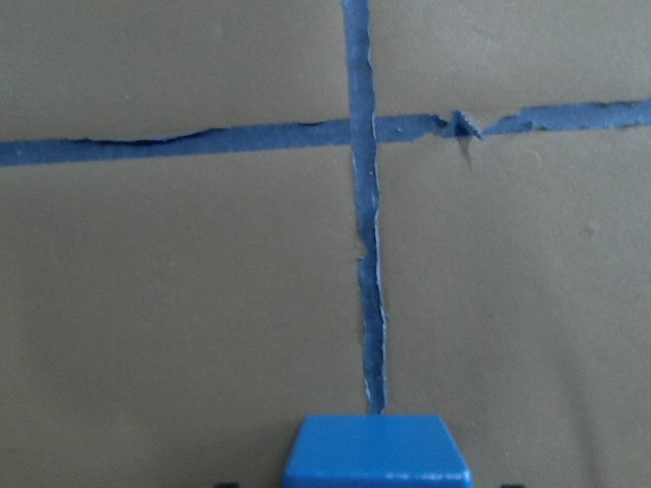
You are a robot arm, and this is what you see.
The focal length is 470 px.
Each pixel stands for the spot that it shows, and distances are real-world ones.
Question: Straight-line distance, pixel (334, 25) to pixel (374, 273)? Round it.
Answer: 4 inches

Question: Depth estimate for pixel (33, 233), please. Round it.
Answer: 7 inches

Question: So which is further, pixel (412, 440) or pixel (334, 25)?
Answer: pixel (334, 25)

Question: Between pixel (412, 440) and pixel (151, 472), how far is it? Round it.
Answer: 4 inches

